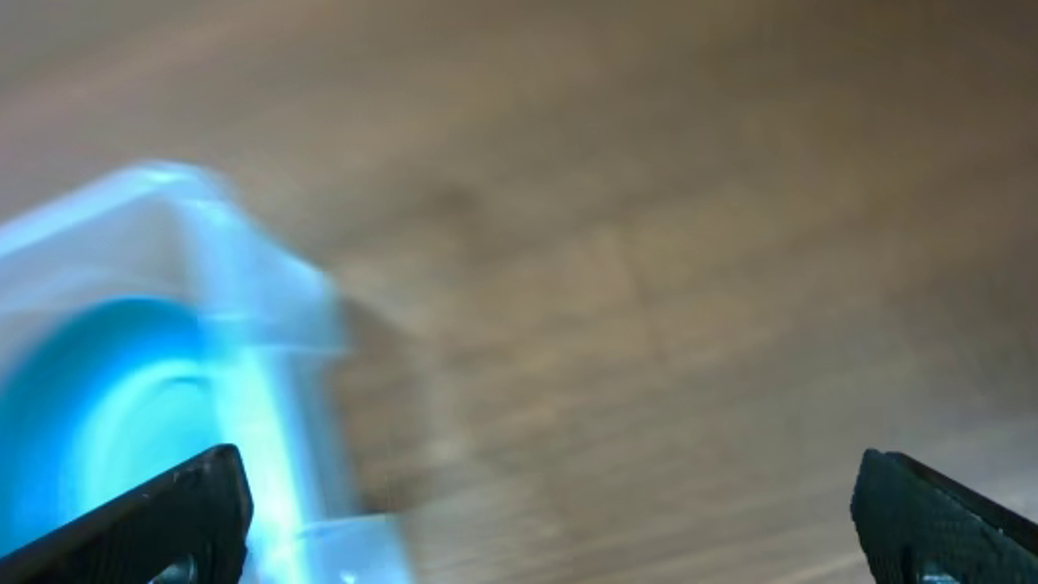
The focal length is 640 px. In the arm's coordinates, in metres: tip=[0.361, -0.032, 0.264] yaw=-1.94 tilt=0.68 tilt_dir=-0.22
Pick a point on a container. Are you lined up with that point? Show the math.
Container: pixel (145, 333)
Going straight down, the gripper lands at: (628, 421)
Gap right in the picture ~ -0.281 m
Gap up in the picture ~ 0.048 m
Picture right, in the arm's axes = (cos(yaw), sin(yaw)) = (cos(-1.94), sin(-1.94)) = (-0.361, -0.933)
Picture up, in the arm's axes = (-sin(yaw), cos(yaw)) = (0.933, -0.361)
Move = gap right * picture right + gap up * picture up = -0.281 * (-0.361, -0.933) + 0.048 * (0.933, -0.361) = (0.146, 0.245) m
New position = tip + move = (0.361, -0.032) + (0.146, 0.245) = (0.507, 0.213) m
Distance to move = sqrt(0.146**2 + 0.245**2) = 0.285 m
Lined up (within 0.02 m)? 0.285 >= 0.02, so no
